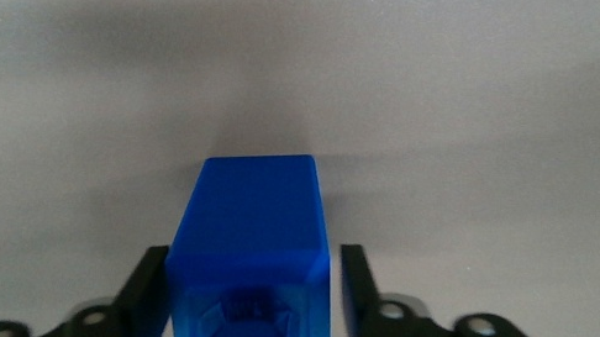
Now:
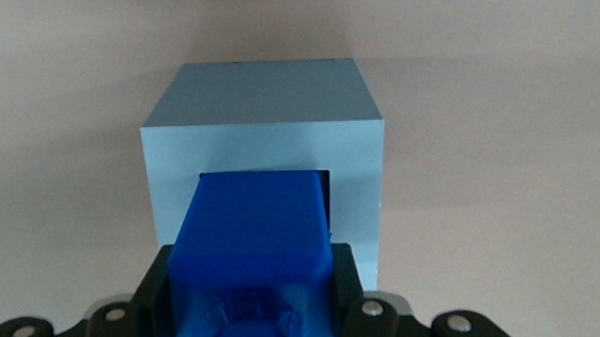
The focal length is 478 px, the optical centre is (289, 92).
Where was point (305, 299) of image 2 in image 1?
moved
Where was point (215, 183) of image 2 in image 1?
moved
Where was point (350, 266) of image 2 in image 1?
on the gripper
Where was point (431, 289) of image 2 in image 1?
out of view
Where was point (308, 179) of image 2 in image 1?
moved
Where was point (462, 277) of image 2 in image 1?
out of view
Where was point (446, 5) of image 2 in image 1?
out of view
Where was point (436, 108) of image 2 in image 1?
out of view
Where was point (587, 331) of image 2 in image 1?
out of view
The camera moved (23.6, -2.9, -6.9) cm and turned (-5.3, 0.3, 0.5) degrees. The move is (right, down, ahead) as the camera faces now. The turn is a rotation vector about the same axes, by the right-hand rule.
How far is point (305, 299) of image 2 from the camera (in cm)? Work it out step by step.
Match in image 1: it moved, so can't triangulate
Estimated depth ≈ 13.3 cm
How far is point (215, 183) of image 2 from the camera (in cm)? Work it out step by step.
Match in image 1: it moved, so can't triangulate
Estimated depth ≈ 17.6 cm
